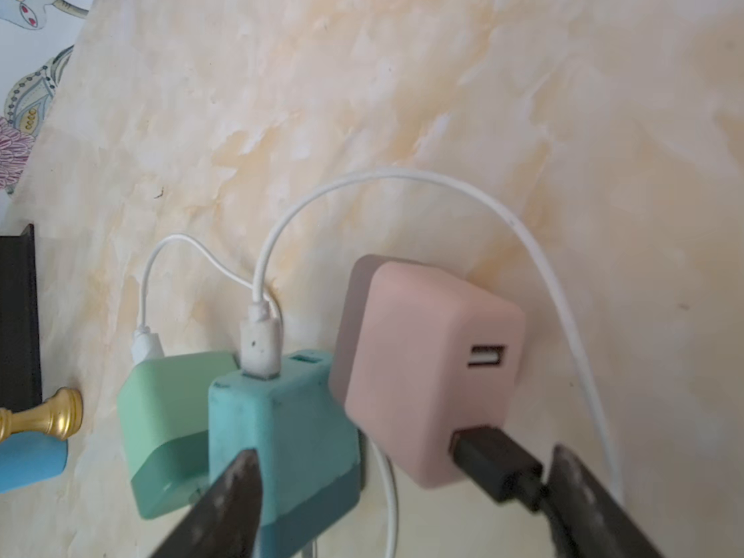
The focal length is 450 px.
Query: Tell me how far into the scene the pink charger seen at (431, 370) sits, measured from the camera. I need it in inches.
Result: ~3.8in
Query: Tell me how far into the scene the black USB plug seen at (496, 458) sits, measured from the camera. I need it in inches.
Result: ~3.5in
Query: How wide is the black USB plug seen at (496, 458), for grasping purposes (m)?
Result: ~0.011m
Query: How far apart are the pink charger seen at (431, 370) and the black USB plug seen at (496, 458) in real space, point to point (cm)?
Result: ~2.0cm
